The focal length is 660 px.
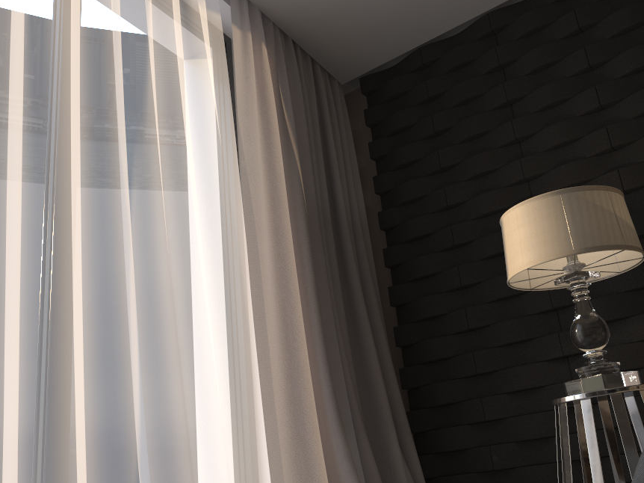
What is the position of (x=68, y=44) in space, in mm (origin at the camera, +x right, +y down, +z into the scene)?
(-711, -557, 1935)

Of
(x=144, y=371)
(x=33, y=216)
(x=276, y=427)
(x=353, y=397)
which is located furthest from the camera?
(x=353, y=397)

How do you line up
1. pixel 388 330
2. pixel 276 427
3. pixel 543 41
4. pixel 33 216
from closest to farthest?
pixel 33 216 < pixel 276 427 < pixel 543 41 < pixel 388 330

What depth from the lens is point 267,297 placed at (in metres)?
2.52

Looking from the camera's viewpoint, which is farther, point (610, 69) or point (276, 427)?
point (610, 69)

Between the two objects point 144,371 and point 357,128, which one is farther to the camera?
point 357,128

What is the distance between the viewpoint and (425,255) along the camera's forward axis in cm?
312

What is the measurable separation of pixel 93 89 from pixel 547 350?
1949mm

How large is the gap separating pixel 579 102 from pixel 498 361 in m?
1.19

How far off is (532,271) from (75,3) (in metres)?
1.74

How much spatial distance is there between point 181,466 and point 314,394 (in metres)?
0.71

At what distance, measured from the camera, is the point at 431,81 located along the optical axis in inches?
130

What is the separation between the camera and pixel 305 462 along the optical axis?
2377 mm

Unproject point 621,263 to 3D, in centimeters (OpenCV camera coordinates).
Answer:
(107, 8, 225)

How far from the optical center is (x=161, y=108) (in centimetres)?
234

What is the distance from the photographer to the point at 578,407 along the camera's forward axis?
217 centimetres

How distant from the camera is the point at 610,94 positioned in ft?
8.78

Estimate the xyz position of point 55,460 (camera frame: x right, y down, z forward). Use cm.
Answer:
(-61, 51, 160)

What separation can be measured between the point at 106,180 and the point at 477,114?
181 cm

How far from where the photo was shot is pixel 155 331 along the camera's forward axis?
6.63ft

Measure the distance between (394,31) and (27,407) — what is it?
2403 mm

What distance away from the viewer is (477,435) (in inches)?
111
